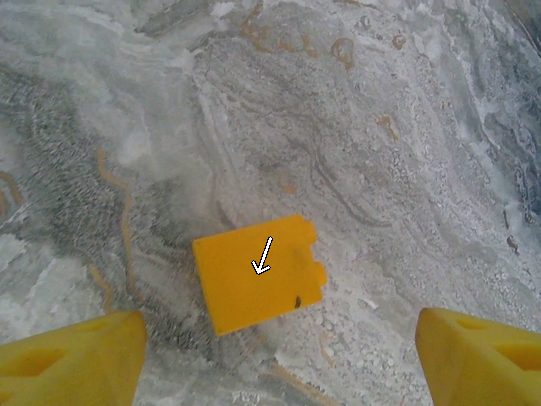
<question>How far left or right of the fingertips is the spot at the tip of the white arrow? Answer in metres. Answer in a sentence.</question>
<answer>Taken left-right from the claw, the spot at the tip of the white arrow is located 0.007m to the left.</answer>
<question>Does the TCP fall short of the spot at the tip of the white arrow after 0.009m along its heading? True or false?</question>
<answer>True</answer>
